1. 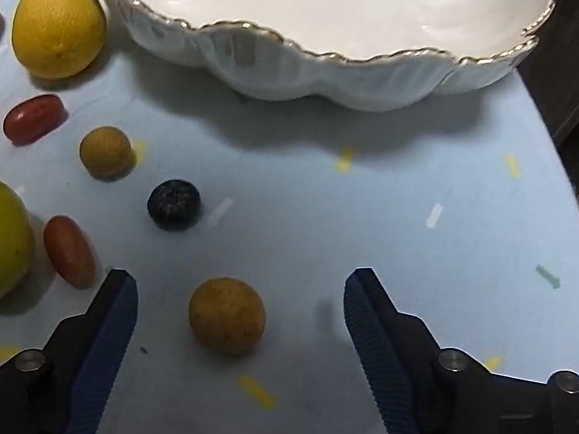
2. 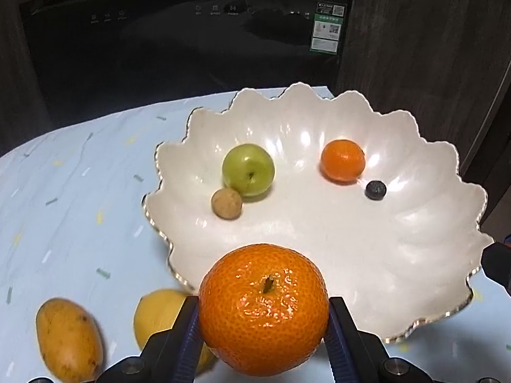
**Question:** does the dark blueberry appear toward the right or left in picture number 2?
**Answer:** right

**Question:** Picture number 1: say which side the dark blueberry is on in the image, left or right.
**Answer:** left

